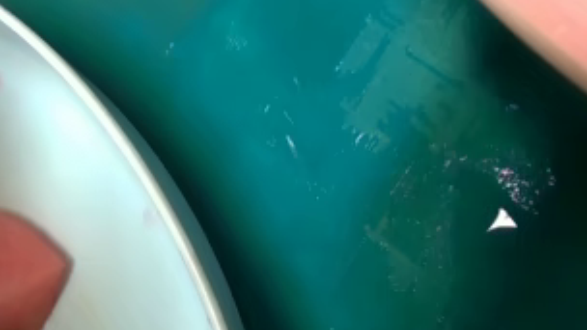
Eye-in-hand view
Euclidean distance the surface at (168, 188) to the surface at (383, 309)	39 millimeters
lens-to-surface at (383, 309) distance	93 millimeters
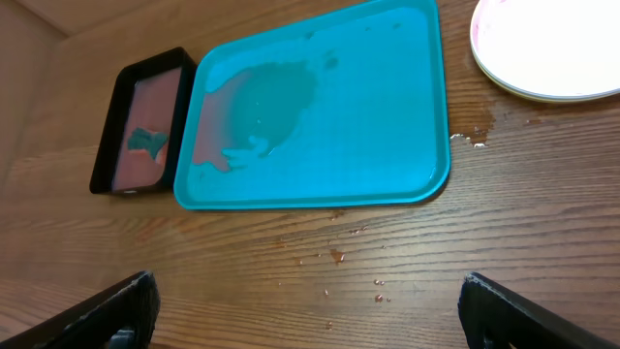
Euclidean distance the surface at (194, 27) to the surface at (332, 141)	436 millimeters
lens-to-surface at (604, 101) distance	309 millimeters
